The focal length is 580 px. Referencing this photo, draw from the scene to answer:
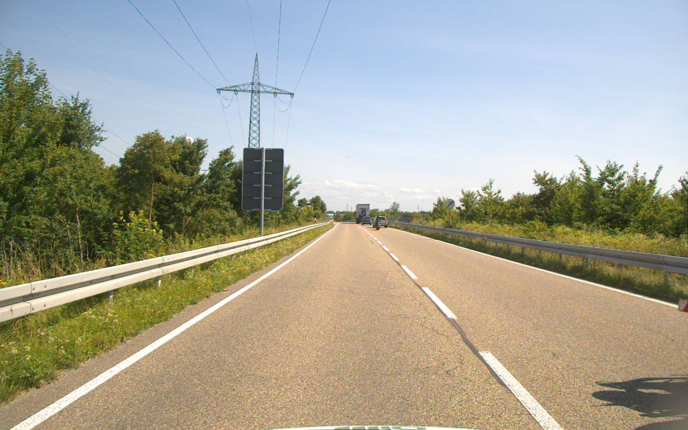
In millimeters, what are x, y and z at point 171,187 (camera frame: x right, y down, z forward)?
(-9531, -1244, 31008)

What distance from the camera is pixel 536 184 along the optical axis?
43736 mm

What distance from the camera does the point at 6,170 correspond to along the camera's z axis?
14.2 meters

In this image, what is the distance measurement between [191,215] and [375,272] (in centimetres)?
2326

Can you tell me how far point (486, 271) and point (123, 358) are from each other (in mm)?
12211

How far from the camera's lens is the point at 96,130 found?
26095 mm

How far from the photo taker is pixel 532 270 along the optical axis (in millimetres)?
16615

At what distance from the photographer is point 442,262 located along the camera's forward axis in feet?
64.5

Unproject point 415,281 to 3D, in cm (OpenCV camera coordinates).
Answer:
(156, 159, 1371)

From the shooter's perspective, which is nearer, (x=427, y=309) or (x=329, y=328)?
(x=329, y=328)

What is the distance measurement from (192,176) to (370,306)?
29936 millimetres

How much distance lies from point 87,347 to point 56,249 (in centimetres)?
2033

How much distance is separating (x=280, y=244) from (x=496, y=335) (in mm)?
16521

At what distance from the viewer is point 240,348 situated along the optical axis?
6.67 metres

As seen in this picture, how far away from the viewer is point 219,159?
39.4m

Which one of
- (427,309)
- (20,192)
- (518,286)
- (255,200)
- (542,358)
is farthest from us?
(255,200)

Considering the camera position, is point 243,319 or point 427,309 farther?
point 427,309

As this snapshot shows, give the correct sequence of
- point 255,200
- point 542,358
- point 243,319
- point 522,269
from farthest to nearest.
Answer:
point 255,200, point 522,269, point 243,319, point 542,358

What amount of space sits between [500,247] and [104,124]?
18.2m

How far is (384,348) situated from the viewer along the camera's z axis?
6773 millimetres

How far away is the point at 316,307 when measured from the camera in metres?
9.60

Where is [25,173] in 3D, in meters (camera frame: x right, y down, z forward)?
(-8.09, -0.91, 14.43)

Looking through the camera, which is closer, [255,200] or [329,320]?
[329,320]
